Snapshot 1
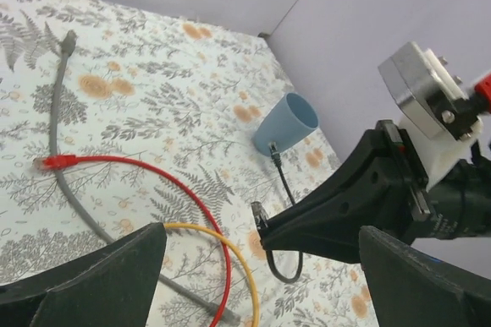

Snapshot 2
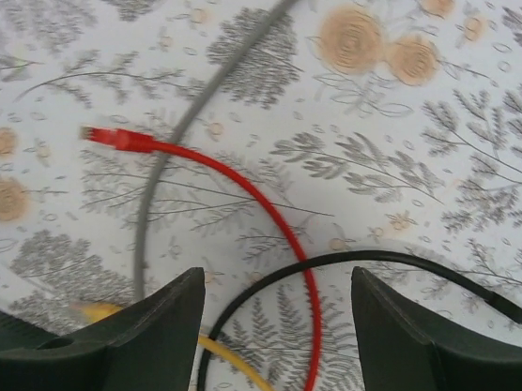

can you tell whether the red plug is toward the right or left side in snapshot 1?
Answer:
left
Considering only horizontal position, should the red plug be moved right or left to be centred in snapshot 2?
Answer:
right
